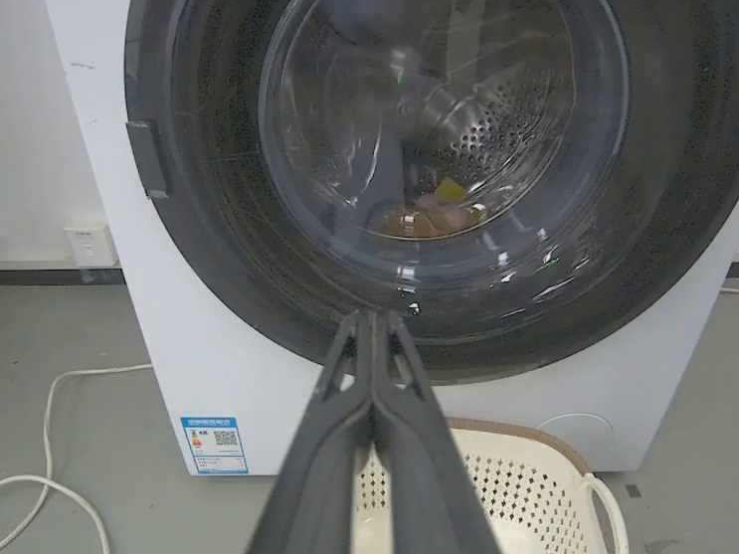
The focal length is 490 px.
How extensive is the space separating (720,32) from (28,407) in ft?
3.44

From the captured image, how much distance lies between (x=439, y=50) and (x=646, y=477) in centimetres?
63.8

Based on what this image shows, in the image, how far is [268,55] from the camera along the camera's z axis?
401mm

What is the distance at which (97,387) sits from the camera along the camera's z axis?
0.86 metres

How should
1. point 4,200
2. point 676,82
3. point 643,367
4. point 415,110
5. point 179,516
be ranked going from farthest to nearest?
point 4,200, point 179,516, point 643,367, point 415,110, point 676,82

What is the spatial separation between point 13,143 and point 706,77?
1188mm

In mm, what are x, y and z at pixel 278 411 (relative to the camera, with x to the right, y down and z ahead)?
(-109, 164, 587)

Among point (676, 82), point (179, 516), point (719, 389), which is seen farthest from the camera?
point (719, 389)

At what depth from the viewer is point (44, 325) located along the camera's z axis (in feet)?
3.40

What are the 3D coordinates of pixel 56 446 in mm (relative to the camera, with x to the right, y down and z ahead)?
(-488, 264, 748)

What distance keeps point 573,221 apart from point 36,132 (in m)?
1.05

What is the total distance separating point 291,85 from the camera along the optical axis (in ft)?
1.38

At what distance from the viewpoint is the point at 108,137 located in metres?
0.42

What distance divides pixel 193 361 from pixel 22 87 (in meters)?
0.78

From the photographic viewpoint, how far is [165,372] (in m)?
0.56

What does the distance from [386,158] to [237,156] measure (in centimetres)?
13.6

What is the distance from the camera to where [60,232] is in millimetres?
1112

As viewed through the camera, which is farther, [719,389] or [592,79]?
[719,389]

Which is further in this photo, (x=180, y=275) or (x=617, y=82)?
(x=180, y=275)

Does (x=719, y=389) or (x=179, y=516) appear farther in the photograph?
(x=719, y=389)

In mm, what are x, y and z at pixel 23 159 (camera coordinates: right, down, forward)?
(-725, -246, 1026)

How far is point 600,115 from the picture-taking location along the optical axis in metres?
0.42

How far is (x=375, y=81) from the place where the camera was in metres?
0.43
